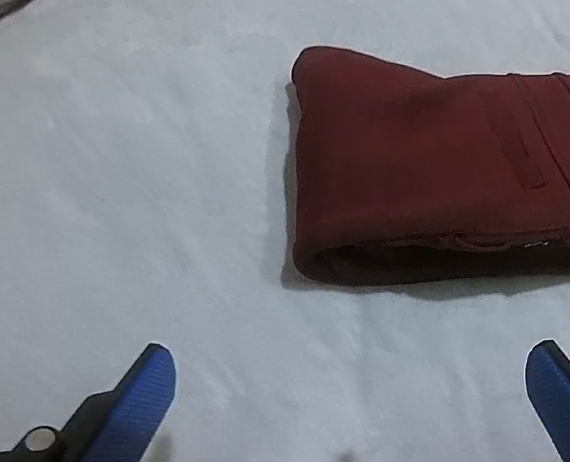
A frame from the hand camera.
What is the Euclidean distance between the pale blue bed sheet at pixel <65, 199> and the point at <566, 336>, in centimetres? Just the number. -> 39
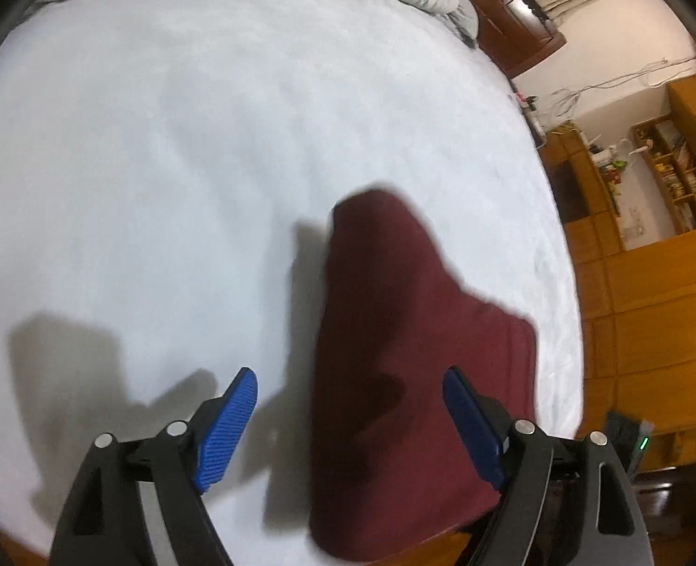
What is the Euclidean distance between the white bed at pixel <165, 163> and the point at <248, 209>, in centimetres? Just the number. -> 7
